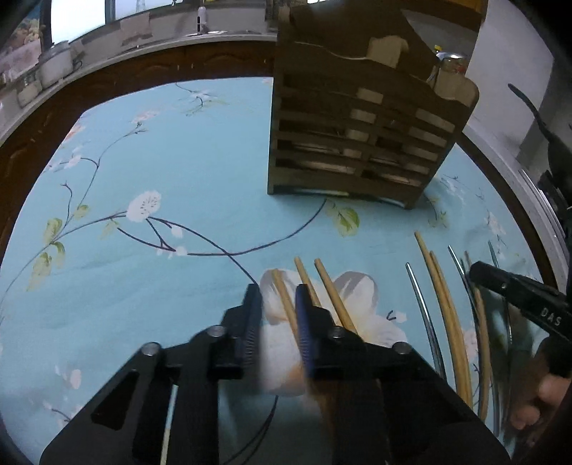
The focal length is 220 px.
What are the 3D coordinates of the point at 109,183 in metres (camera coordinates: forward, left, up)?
(0.167, 0.162, 0.050)

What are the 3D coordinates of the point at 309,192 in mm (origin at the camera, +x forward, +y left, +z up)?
(180, -28, 35)

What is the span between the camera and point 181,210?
157mm

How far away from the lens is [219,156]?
0.198 metres

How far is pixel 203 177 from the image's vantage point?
0.179 meters

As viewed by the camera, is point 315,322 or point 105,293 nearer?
point 315,322

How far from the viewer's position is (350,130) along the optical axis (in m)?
0.128

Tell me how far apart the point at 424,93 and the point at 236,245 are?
0.163 metres

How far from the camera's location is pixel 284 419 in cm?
8.7

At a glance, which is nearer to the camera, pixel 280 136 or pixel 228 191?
pixel 280 136

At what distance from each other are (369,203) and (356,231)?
0.039m

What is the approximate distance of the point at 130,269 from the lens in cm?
12.5

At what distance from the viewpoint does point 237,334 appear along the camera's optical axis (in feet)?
0.248

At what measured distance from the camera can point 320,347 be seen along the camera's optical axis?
7.2 centimetres

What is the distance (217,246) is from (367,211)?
0.124 metres

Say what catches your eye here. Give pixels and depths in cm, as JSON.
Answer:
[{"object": "brown slatted wooden utensil holder", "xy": [358, 143], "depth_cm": 13.6}, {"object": "blue floral tablecloth", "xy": [179, 172], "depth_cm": 18.1}]

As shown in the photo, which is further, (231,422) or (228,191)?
(228,191)
